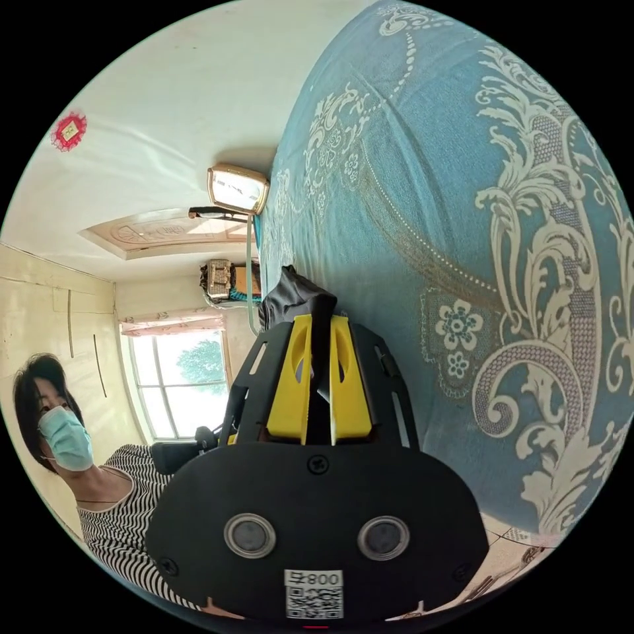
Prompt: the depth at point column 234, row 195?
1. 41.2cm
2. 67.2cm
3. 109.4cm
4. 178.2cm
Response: 3

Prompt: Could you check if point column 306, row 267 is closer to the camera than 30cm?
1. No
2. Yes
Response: 1

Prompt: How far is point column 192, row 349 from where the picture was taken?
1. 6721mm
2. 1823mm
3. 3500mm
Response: 3

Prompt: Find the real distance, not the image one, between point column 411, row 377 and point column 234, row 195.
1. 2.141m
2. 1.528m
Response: 2

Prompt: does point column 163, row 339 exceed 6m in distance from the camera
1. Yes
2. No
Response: 2

